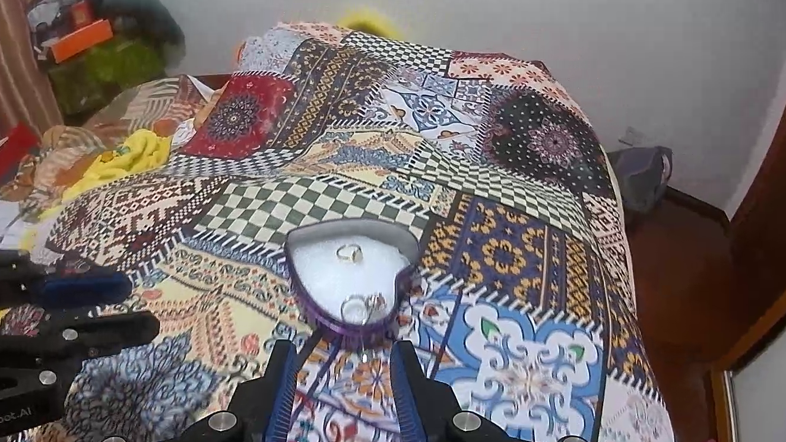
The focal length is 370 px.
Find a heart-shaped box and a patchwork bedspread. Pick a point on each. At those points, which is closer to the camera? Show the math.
Heart-shaped box: pixel (350, 330), depth ≈ 22.6 cm
Patchwork bedspread: pixel (498, 250), depth ≈ 31.0 cm
Compare the depths: 22.6 < 31.0
Closer to the camera: heart-shaped box
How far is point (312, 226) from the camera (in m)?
0.28
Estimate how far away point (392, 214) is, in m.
0.33
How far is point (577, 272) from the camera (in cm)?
28.9
